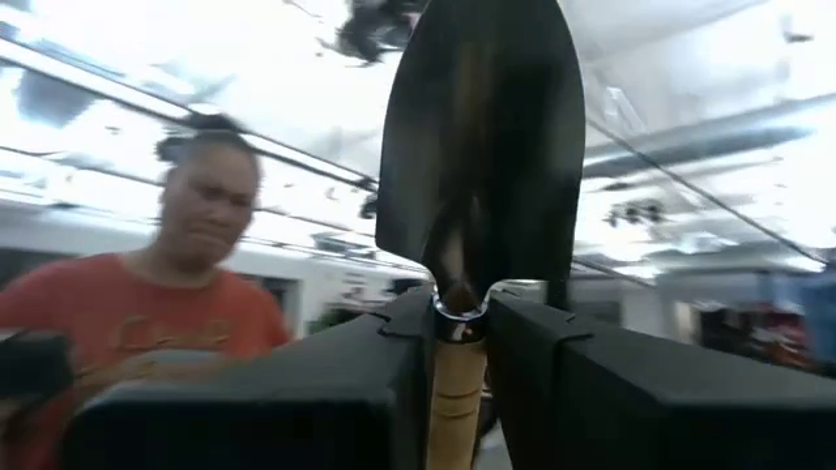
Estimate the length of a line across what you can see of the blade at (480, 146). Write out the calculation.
Physical span ≈ 4.8 cm
Opposite edges: (384, 139), (582, 154)
Apparent span = √((582 - 384)² + (154 - 139)²) = 199 px
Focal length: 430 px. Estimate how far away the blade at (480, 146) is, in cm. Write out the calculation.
Depth = focal length · physical span / apparent span = 430 · 4.8 / 199 = 10.4 cm
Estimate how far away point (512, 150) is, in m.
0.096
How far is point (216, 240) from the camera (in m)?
0.797
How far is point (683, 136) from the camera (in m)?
3.687
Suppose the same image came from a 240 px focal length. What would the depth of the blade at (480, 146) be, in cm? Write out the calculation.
Depth = focal length · physical span / apparent span = 240 · 4.8 / 199 = 5.8 cm
